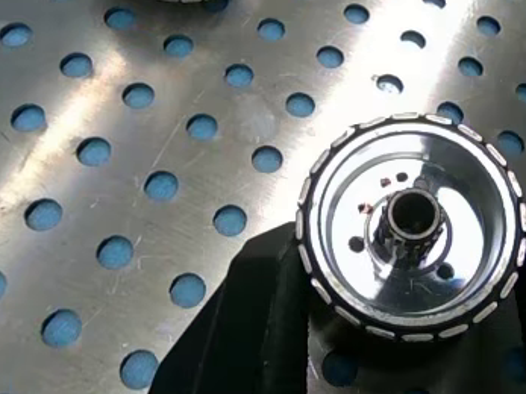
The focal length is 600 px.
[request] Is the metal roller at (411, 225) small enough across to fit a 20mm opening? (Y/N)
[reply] N
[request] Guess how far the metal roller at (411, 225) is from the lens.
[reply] 92mm
